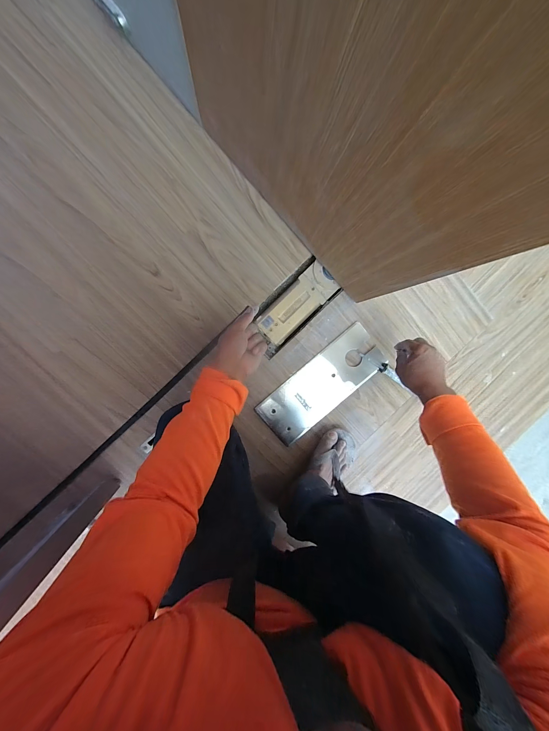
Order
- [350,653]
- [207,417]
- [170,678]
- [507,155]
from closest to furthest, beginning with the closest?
1. [170,678]
2. [507,155]
3. [350,653]
4. [207,417]

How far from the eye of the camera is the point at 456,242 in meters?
0.291

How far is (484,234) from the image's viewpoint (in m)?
0.260

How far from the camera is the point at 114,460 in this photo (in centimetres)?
59.1

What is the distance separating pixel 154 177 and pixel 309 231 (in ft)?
1.121

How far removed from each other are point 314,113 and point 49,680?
531 mm

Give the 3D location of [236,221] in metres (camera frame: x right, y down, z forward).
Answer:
(-0.081, -0.312, 0.566)

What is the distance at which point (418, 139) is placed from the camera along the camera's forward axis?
241 millimetres

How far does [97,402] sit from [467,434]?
713 mm

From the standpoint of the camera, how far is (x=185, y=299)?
0.584 m

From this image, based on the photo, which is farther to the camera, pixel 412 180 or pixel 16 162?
pixel 16 162

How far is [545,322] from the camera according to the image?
668 mm

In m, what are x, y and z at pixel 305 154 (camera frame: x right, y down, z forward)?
(0.043, -0.294, 0.364)

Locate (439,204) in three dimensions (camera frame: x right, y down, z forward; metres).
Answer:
(0.172, -0.168, 0.272)

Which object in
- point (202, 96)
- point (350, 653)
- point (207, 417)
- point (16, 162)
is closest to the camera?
point (350, 653)

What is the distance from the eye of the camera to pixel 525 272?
654mm

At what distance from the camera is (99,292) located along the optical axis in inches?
22.11

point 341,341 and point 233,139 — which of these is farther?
point 341,341

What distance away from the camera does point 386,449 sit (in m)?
0.669

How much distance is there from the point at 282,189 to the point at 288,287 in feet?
0.644

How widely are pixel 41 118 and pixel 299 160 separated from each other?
1.751 feet

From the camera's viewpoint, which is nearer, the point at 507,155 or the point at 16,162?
the point at 507,155

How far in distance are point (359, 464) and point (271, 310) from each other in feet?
1.448
